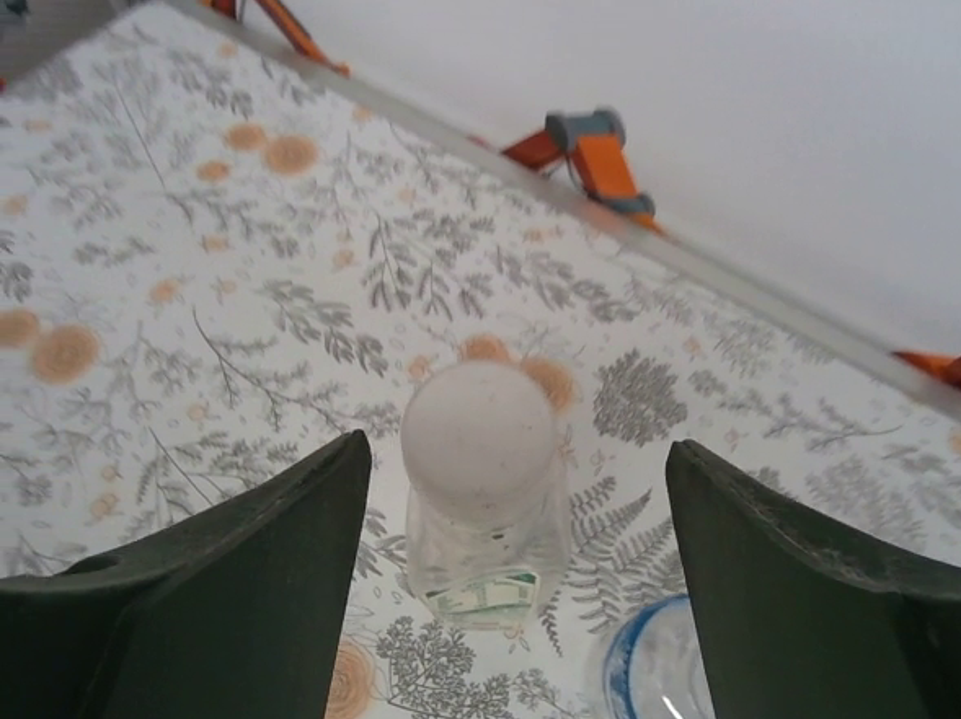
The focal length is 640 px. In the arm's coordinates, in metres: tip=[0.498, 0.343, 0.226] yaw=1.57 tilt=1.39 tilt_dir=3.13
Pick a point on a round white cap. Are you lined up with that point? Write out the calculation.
Round white cap: at (478, 434)
Going straight down, the gripper lands at: (516, 466)
Gap right in the image ≈ -0.010 m
Gap up in the image ≈ 0.008 m
Image right, in the arm's axes = (cos(yaw), sin(yaw)) = (cos(1.57), sin(1.57)) = (0.001, 1.000)
Image up, in the arm's axes = (-sin(yaw), cos(yaw)) = (-1.000, 0.001)
Move = gap right × image right + gap up × image up = -0.010 × (0.001, 1.000) + 0.008 × (-1.000, 0.001) = (-0.008, -0.010) m
New position = tip + move = (0.498, 0.343) + (-0.008, -0.010) = (0.490, 0.333) m
Distance to move = √((-0.008)² + (-0.010)²) = 0.013 m
Lined up (within 0.02 m)? 0.013 < 0.02, so yes
